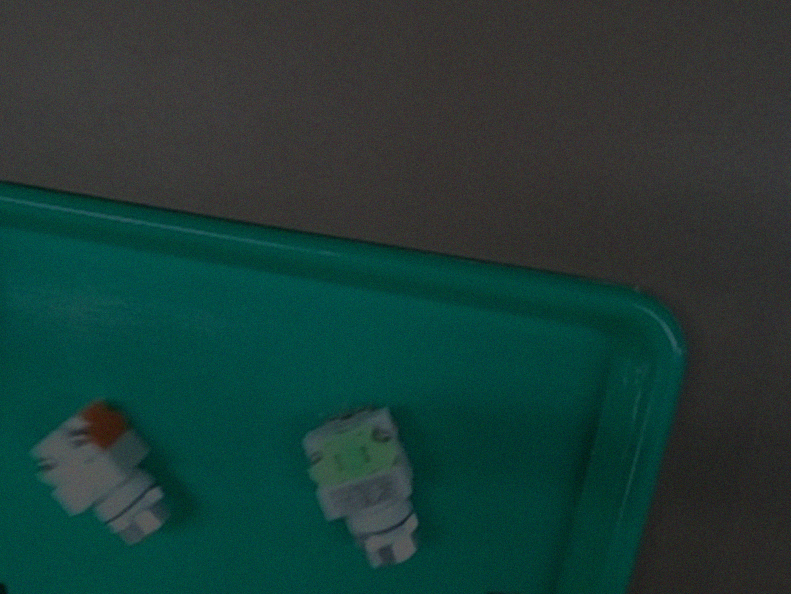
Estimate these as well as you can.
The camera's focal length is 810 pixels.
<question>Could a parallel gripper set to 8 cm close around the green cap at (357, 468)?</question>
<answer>yes</answer>
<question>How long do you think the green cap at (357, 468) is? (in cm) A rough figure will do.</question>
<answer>around 7 cm</answer>
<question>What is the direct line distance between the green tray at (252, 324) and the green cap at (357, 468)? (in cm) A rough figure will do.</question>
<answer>around 8 cm</answer>
